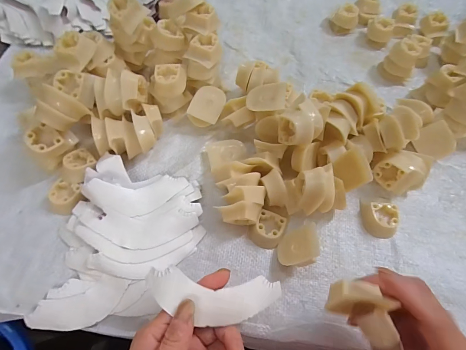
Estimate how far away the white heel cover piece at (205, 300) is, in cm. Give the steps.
Edge pixels: (146, 281), (281, 294)
True span ~ 10.9 cm
Span in pixels = sqrt((281 - 146)**2 + (294 - 281)**2) = 136 px
Focal length ~ 270 px
Depth = focal length * true span / span in pixels = 270 * 10.9 / 136 = 21.6 cm
